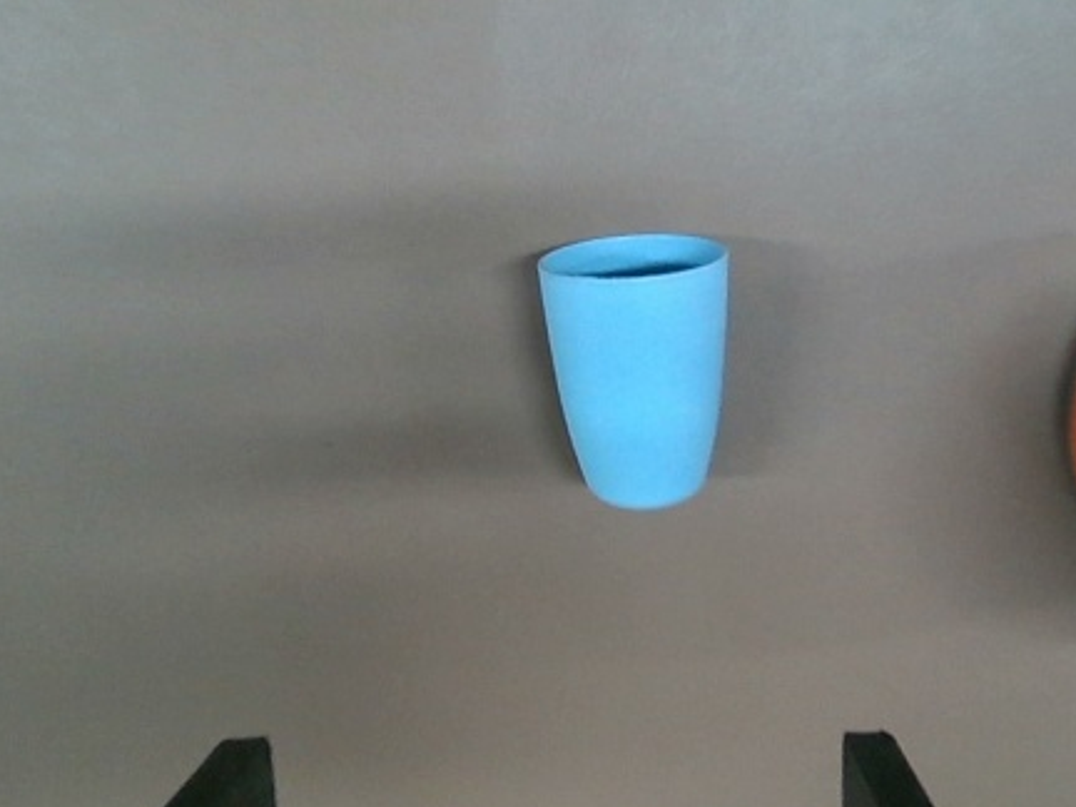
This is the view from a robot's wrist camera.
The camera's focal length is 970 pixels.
Q: Before I do anything, I need to know how wide the cup located at x=636, y=302 is.
A: 6.9 cm
Q: Tell me how long the cup located at x=636, y=302 is, end to end.
A: 12.0 cm
